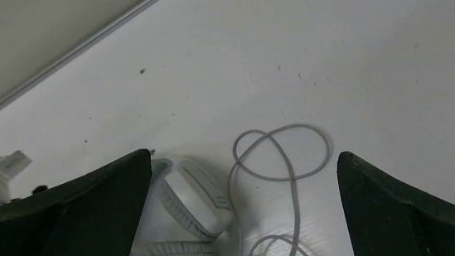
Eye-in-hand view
The horizontal offset in the image from the tool tip to the ear cup seen at column 176, row 210 is 8.9 cm left.
Looking down the gripper's axis, the fingertips are behind the ear cup seen at column 176, row 210 by 8.4 cm.
